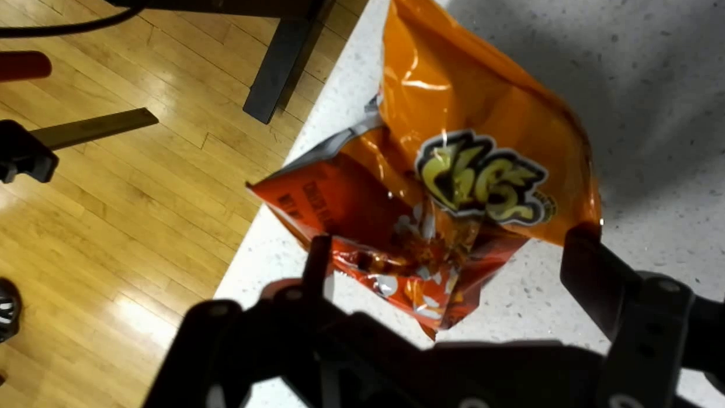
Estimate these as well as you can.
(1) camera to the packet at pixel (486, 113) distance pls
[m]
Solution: 0.127 meters
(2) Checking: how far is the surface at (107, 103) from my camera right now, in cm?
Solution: 122.8 centimeters
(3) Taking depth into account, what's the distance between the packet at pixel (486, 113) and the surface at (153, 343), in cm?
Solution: 171.8 centimeters
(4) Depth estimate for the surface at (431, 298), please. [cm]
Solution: 15.7 centimeters
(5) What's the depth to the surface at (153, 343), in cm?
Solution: 155.5 centimeters
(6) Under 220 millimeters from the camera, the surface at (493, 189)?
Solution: yes
